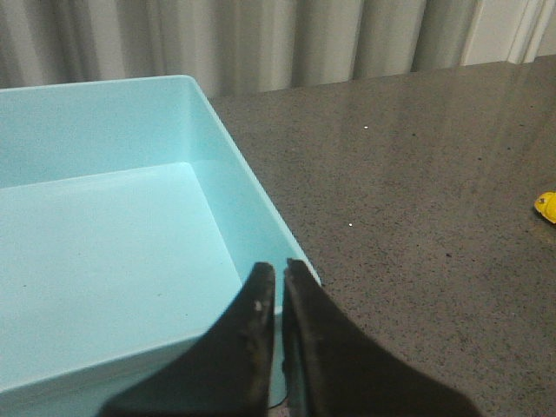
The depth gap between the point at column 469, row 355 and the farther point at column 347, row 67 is 42.4 centimetres.
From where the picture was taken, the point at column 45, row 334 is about 29.8 centimetres away.
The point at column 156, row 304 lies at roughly 32.3 centimetres from the camera.
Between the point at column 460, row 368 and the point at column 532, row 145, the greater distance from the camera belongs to the point at column 532, row 145.
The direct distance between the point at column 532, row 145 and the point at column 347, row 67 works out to 30.7 centimetres.
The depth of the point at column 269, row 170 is 48.9 centimetres.
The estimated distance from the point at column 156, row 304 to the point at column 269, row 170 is 21.4 centimetres.
